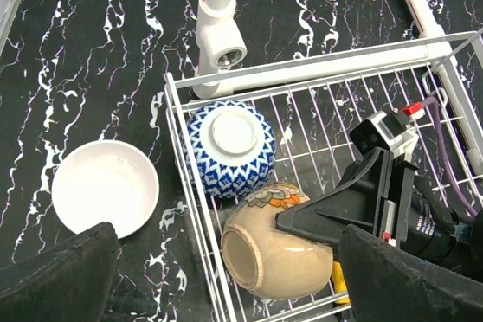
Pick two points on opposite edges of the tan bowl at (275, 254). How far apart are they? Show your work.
Physical size ≈ 10.2 cm
Edge pixels: (249, 195), (298, 298)
Size in the image = sqrt((298 - 249)^2 + (298 - 195)^2) = 114 px
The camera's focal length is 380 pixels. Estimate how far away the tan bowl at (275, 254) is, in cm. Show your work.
Distance from the camera = focal length * physical size / size in the image = 380 * 10.2 / 114 = 34.0 cm
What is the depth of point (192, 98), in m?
0.498
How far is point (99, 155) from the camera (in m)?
0.420
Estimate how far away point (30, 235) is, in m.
0.424
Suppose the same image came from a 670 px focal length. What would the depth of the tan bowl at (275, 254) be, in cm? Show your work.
Distance from the camera = focal length * physical size / size in the image = 670 * 10.2 / 114 = 59.9 cm
